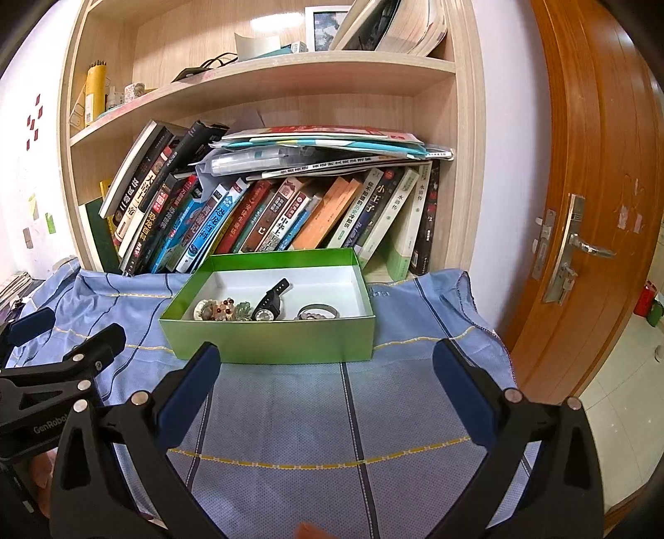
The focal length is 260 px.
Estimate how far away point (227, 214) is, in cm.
41.6
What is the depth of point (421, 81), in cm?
32.9
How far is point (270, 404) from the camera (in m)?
0.260
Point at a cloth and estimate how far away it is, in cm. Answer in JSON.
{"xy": [360, 450], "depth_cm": 20.6}
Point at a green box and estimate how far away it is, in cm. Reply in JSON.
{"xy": [321, 275], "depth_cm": 48.2}
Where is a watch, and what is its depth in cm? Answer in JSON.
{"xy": [266, 311], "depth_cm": 37.7}
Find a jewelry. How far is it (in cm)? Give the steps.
Position in the image: (316, 306)
Edges: (298, 312), (337, 310)
Size in the image = √((337 - 298)² + (312 - 310)²) = 39 px
Physical size ≈ 6.2 cm
Distance = focal length × physical size / size in the image = 260 × 6.2 / 39 = 41.3 cm
